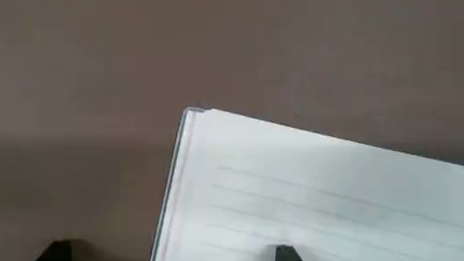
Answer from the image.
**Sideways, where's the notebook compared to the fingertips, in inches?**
right: 3.3 in

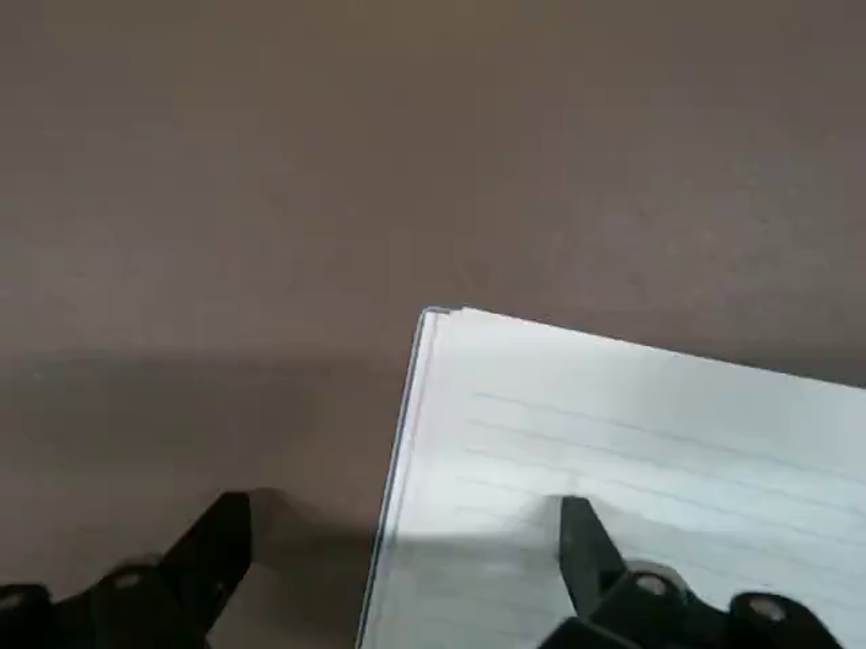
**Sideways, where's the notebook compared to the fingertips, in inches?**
right: 3.4 in

